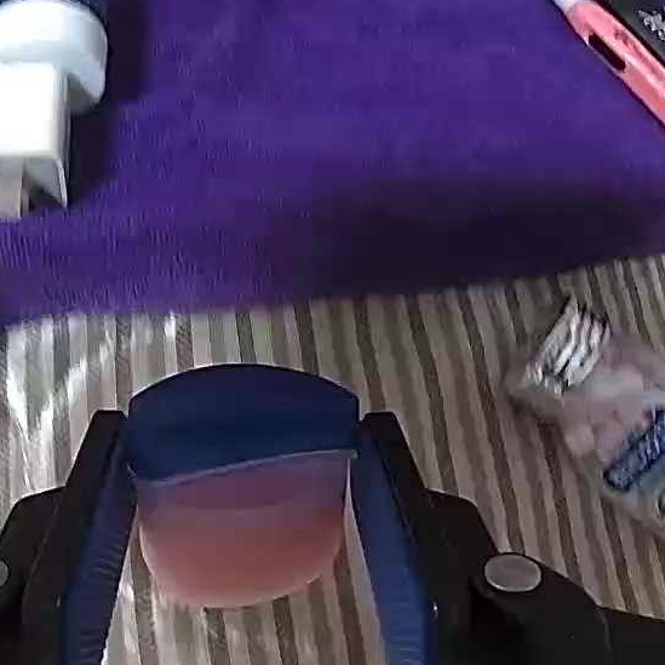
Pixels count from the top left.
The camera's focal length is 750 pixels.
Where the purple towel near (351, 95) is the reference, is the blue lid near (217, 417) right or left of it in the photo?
Left
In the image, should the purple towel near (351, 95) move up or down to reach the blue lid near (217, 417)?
Down
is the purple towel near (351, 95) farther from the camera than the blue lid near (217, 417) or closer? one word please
Farther
